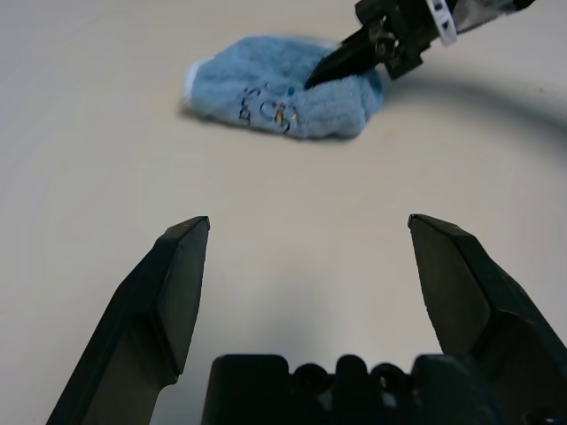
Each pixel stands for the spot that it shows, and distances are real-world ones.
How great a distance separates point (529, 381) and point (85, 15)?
53.6cm

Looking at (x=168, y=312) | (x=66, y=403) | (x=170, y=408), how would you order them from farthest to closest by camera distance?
(x=170, y=408)
(x=168, y=312)
(x=66, y=403)

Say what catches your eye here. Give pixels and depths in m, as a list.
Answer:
- rag (283, 93): 0.332 m

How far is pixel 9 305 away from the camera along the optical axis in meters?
0.21

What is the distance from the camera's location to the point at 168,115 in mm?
335

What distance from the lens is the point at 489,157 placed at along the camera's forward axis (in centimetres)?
34.5

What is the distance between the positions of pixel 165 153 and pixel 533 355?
0.29 m

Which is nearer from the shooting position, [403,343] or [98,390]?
[98,390]

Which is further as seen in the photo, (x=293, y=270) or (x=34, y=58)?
(x=34, y=58)

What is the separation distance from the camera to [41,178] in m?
0.28

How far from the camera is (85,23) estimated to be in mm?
415

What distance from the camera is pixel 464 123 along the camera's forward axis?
1.223 feet

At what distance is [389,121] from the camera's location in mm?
362

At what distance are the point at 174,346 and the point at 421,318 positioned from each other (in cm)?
19.8

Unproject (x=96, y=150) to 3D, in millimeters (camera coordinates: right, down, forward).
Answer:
(-161, -55, 299)

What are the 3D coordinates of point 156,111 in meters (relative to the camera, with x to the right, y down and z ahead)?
(-0.123, -0.100, 0.336)

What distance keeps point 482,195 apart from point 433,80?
177mm

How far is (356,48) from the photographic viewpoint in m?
0.32
